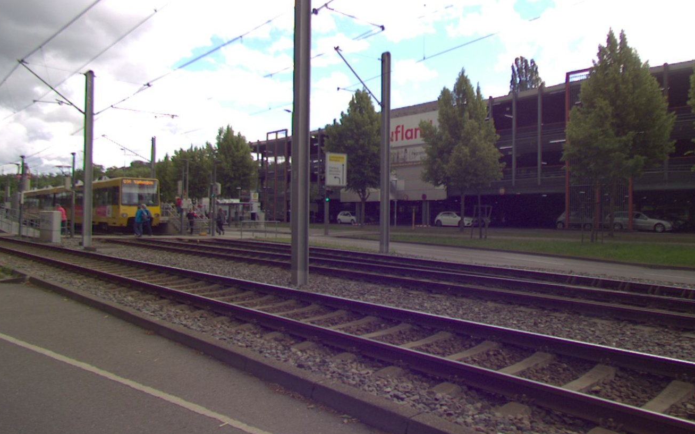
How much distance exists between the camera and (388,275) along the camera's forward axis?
12388mm

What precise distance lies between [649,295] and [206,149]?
67.4 metres

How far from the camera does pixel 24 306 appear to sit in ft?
27.9

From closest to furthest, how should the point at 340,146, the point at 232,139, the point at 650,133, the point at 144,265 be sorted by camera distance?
the point at 144,265, the point at 650,133, the point at 340,146, the point at 232,139

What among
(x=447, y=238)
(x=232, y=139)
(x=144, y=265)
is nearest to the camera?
(x=144, y=265)

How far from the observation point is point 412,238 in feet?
108

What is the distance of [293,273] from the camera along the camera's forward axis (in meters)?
12.6

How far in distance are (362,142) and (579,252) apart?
923 inches

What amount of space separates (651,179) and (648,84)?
1202 cm

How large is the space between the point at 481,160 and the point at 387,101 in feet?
37.6

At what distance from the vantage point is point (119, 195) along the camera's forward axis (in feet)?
112

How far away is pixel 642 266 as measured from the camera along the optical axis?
18351mm

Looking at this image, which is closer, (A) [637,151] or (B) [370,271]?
(B) [370,271]

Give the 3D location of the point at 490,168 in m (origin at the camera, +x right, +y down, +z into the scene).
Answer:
(8.01, -2.63, 29.06)

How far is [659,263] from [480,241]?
446 inches

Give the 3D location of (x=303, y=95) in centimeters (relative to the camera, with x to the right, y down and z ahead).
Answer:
(-90, -244, 1099)

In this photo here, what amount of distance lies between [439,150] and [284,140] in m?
36.2

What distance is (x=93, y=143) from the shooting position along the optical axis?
934 inches

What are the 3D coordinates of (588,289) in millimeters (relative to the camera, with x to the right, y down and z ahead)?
(4202, 1232, 8980)

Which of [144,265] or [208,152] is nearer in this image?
[144,265]

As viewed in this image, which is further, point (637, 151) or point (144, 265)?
point (637, 151)

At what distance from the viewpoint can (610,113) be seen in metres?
23.9

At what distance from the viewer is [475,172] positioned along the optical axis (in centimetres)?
3033
